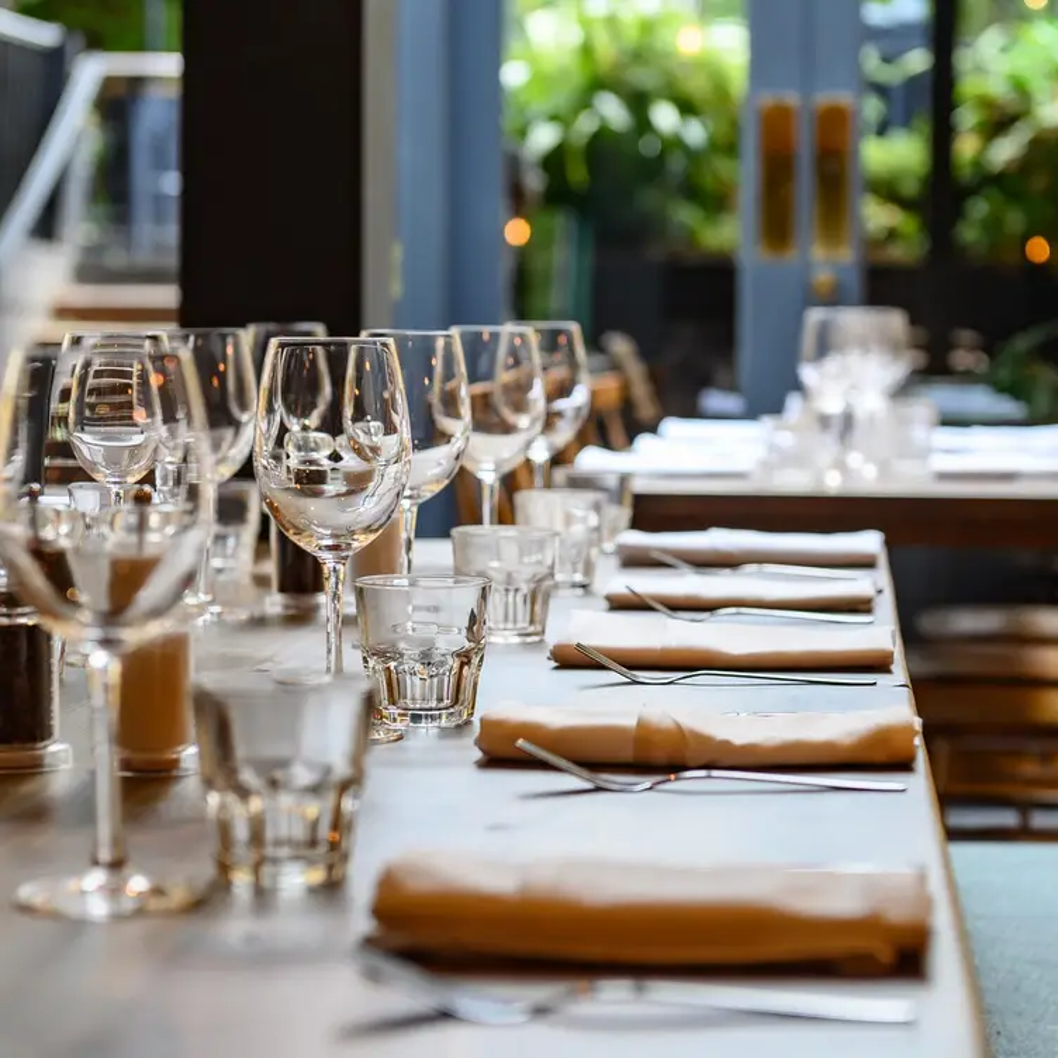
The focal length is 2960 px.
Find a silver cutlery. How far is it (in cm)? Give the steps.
Pixel: (622, 991)
Opposite edges: (360, 970), (913, 1012)
Apparent size = √((913 - 360)² + (1012 - 970)²) = 555 px
Real size ≈ 20.8 cm
Distance = focal length · real size / apparent size = 2960 · 20.8 / 555 = 110.9 cm
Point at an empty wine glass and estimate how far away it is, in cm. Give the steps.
Pixel: (332, 450)
Opposite edges: (329, 338), (332, 670)
Apparent size = √((332 - 329)² + (670 - 338)²) = 332 px
Real size ≈ 17.6 cm
Distance = focal length · real size / apparent size = 2960 · 17.6 / 332 = 156.9 cm
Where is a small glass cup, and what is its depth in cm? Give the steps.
Pixel: (282, 771)
Opposite edges: (282, 670), (284, 887)
Apparent size = √((284 - 282)² + (887 - 670)²) = 217 px
Real size ≈ 9.2 cm
Distance = focal length · real size / apparent size = 2960 · 9.2 / 217 = 125.5 cm
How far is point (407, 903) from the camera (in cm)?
116.8
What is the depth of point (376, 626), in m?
1.585
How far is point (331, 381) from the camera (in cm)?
156.3
